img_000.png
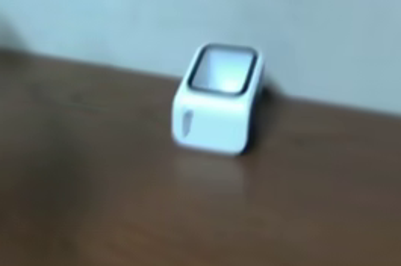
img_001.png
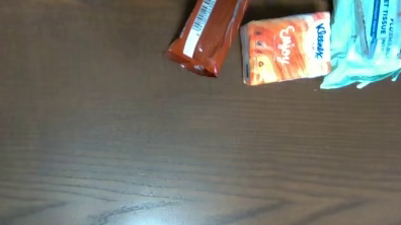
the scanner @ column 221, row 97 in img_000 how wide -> Probably around 9.1 centimetres.
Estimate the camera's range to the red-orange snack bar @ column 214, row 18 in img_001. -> The depth is 27.5 centimetres.
